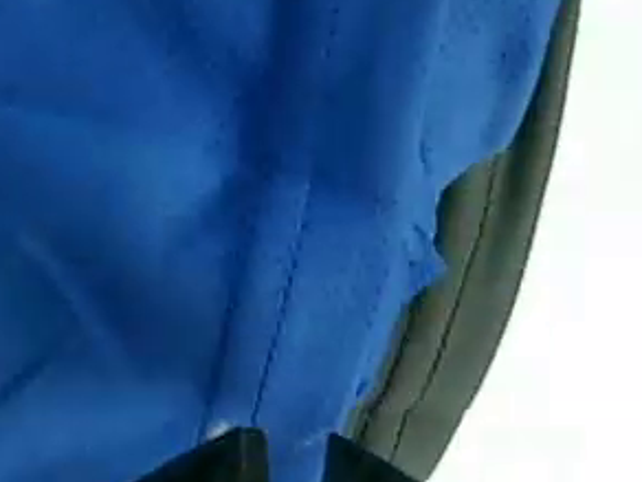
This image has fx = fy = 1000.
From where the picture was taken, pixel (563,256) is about 213 millimeters away.
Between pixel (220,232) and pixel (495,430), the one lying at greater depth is pixel (495,430).
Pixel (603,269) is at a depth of 216 millimeters.
